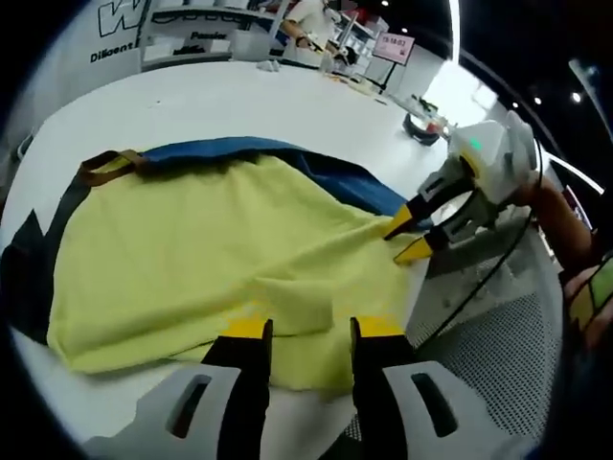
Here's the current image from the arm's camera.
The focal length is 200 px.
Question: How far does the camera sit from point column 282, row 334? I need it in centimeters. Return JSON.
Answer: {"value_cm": 13.2}

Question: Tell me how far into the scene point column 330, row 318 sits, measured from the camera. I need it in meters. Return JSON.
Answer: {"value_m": 0.144}

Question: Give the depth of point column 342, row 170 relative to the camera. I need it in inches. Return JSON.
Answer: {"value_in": 11.1}

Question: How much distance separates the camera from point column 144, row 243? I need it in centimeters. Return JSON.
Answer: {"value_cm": 12.9}

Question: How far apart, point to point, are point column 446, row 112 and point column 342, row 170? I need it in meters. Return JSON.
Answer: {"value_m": 5.332}

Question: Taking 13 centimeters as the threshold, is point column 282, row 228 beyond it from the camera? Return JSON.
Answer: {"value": true}

